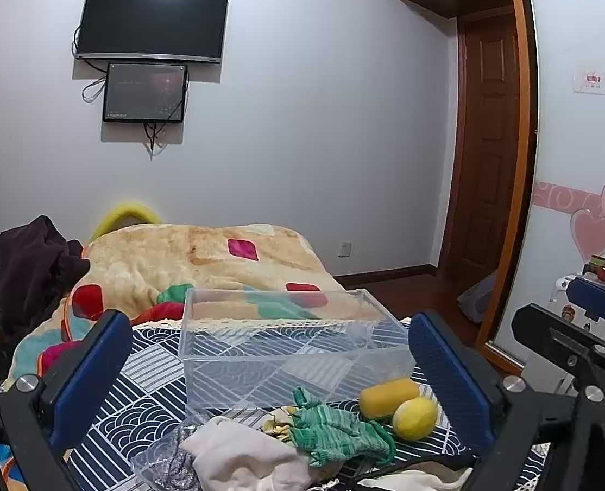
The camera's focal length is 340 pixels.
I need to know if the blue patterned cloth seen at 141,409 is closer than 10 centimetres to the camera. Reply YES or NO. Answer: NO
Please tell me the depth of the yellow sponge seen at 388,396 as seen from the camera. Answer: 31.3 centimetres
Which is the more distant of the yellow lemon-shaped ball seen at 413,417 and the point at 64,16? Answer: The point at 64,16
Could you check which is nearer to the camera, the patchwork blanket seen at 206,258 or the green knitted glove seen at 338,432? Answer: The green knitted glove
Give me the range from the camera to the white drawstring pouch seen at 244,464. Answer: 19.9 centimetres
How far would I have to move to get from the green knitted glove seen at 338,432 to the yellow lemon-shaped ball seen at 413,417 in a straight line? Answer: 8.4 centimetres
